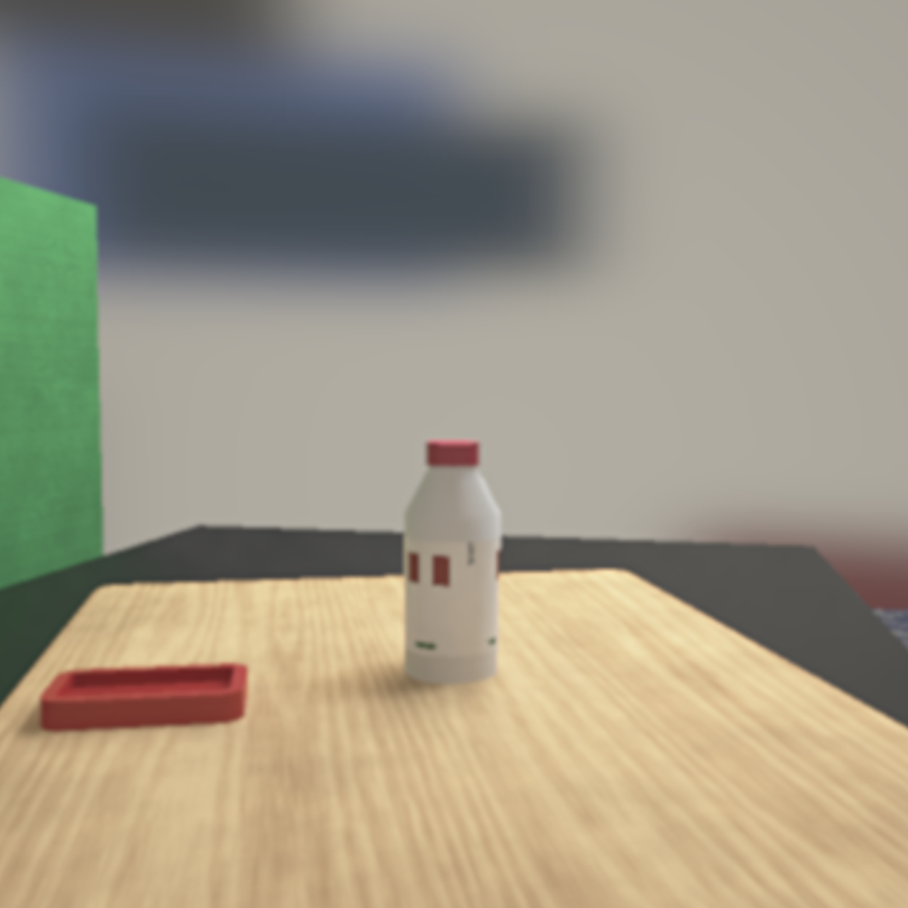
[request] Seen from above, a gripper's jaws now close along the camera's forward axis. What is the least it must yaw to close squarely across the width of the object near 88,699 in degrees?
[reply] 8 deg
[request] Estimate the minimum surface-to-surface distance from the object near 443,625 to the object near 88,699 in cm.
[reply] 9 centimetres
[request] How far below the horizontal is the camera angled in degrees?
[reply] 4 deg
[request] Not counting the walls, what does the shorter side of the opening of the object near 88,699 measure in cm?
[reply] 4 centimetres
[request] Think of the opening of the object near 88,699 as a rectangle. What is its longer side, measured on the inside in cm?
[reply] 8 centimetres
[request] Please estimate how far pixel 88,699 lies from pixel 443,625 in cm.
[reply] 18 centimetres
